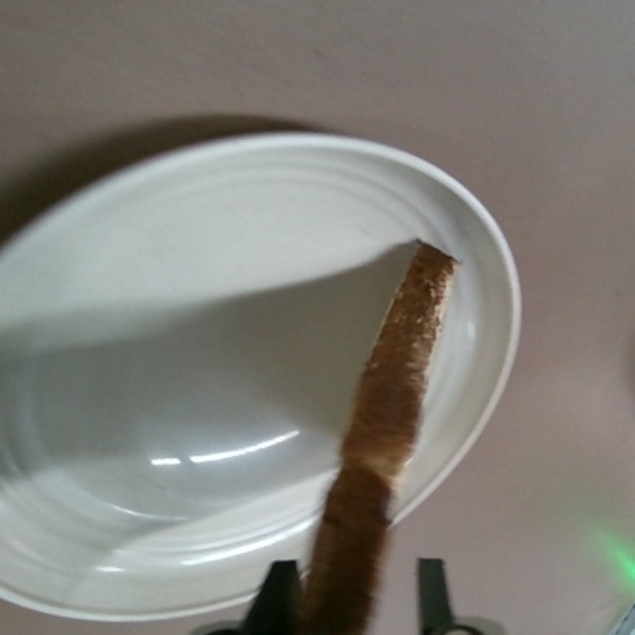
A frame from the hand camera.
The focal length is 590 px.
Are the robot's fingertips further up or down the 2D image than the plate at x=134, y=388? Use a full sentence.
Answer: In the 2D image, the robot's fingertips appear further down.
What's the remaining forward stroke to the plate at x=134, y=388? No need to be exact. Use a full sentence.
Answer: Looking down the gripper's axis, the fingertips are behind the plate at x=134, y=388 by 0.02m.
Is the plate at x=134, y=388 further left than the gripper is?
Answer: Yes
